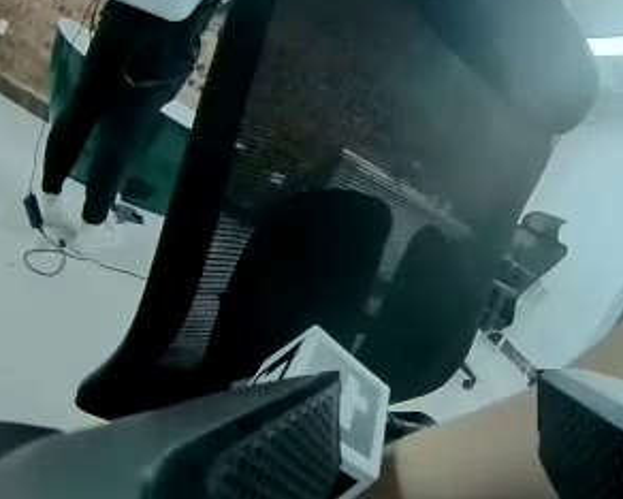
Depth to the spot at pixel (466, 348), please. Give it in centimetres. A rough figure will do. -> 46 cm
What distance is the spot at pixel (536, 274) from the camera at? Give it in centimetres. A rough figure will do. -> 154 cm
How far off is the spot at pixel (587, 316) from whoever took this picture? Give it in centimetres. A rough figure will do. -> 179 cm
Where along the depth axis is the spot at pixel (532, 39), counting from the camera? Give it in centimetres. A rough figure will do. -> 28 cm
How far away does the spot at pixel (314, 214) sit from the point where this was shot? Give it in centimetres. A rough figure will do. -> 30 cm
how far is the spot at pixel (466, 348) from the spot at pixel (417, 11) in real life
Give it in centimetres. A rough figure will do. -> 47 cm
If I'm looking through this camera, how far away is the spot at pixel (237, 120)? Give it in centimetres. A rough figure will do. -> 26 cm
